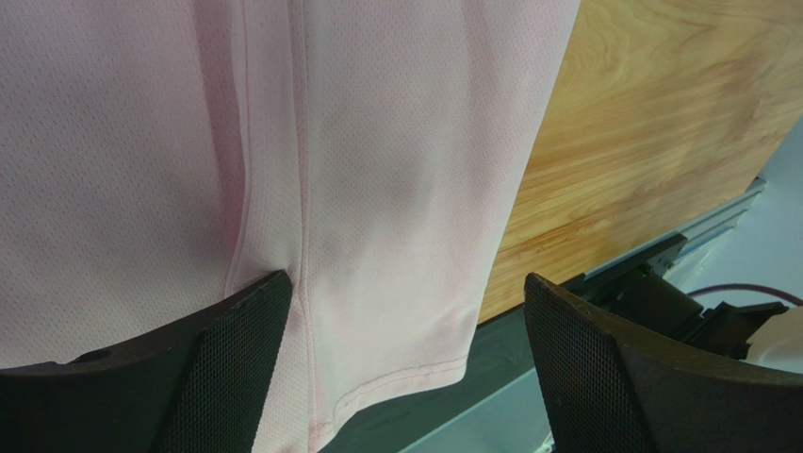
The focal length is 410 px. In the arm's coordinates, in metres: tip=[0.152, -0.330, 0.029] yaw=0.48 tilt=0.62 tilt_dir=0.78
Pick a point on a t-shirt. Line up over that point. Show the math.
T-shirt: pixel (243, 139)
Going straight down, the gripper lands at: (371, 243)
Error right in the picture ≈ -0.037 m
Error up in the picture ≈ 0.057 m
Picture right, in the arm's axes = (cos(yaw), sin(yaw)) = (cos(0.48), sin(0.48)) = (0.887, 0.462)
Picture up, in the arm's axes = (-sin(yaw), cos(yaw)) = (-0.462, 0.887)
Move = error right * picture right + error up * picture up = -0.037 * (0.887, 0.462) + 0.057 * (-0.462, 0.887) = (-0.059, 0.033) m
New position = tip + move = (0.152, -0.330) + (-0.059, 0.033) = (0.093, -0.297) m
Distance to move = sqrt((-0.059)^2 + 0.033^2) = 0.068 m
Lined up already (within 0.02 m)? 0.068 >= 0.02, so no
